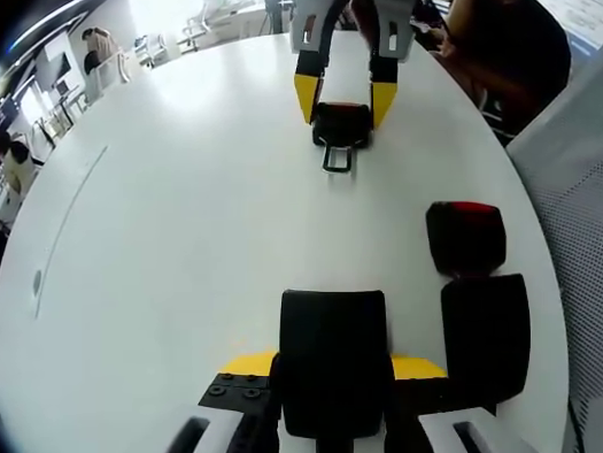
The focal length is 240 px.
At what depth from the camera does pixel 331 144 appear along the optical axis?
0.187 meters

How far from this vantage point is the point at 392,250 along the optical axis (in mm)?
145

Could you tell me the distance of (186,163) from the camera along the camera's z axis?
211 millimetres

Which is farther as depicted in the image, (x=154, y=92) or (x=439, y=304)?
(x=154, y=92)

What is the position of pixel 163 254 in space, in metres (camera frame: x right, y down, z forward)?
(-0.104, 0.020, 0.160)

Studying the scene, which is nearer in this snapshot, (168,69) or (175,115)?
(175,115)

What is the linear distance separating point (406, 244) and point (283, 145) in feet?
0.437

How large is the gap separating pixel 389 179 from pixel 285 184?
0.080 m

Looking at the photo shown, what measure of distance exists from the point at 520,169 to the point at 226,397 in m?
0.307

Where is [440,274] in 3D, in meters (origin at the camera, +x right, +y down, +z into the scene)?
(0.086, 0.030, 0.132)

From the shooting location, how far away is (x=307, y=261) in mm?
147

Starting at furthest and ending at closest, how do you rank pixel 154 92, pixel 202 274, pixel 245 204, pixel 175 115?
pixel 154 92 > pixel 175 115 > pixel 245 204 > pixel 202 274

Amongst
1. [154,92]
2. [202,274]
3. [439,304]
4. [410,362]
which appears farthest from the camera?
[154,92]

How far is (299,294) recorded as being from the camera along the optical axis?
0.107m

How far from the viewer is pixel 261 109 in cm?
24.8

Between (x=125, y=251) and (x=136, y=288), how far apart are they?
0.040m

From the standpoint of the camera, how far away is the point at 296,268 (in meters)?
0.145

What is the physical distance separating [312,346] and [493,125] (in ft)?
2.603

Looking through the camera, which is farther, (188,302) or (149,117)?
(149,117)

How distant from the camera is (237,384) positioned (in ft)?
0.245

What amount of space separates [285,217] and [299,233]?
16 mm

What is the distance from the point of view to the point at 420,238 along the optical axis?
0.482 ft

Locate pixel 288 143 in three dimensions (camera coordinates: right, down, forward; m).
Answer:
(-0.012, -0.074, 0.208)
